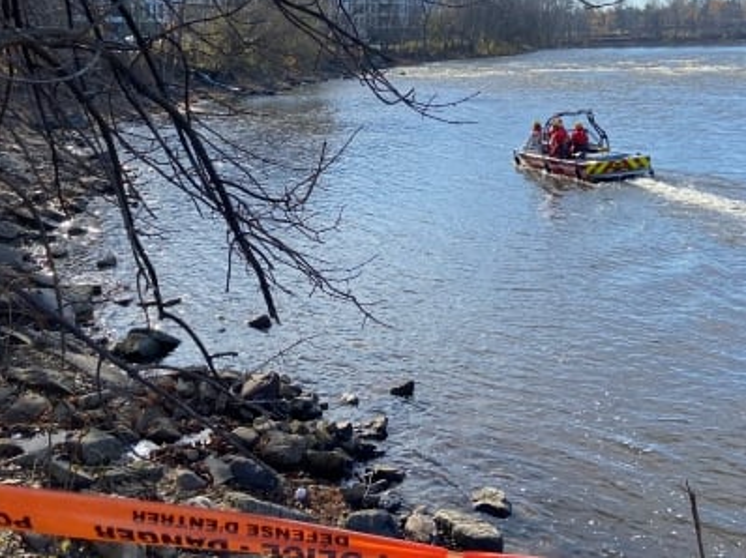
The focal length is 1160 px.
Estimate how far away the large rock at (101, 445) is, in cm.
893.8
